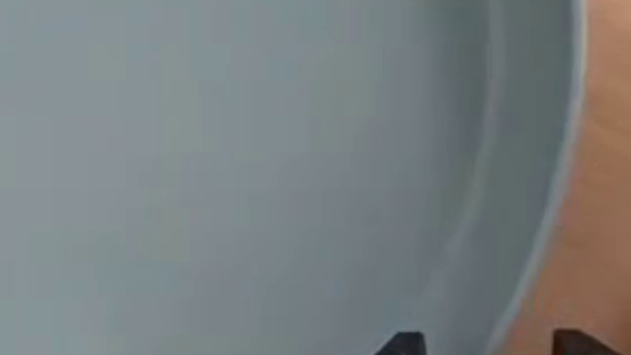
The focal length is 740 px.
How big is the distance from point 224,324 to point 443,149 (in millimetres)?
48

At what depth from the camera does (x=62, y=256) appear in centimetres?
13.6

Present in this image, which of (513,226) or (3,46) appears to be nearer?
(513,226)

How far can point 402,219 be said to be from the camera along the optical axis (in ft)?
0.410

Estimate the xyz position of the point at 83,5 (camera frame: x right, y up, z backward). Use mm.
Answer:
(-38, 29, -135)

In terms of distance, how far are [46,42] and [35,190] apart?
25mm

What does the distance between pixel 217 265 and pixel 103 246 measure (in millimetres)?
20

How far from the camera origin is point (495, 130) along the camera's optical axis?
121mm

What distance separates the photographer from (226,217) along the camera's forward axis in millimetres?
131

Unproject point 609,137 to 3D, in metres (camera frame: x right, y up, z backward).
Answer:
(0.051, 0.007, -0.123)

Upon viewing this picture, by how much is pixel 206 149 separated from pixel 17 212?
36 mm

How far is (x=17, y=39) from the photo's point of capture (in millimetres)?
137

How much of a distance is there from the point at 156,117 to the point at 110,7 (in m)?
0.020

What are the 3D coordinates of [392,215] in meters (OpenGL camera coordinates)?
(0.013, -0.006, -0.125)

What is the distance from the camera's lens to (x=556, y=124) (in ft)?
0.381

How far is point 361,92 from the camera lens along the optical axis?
0.127m

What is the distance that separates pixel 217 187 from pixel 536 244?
5.5cm

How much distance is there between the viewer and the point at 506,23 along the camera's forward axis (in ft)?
0.397

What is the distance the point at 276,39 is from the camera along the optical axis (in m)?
0.129
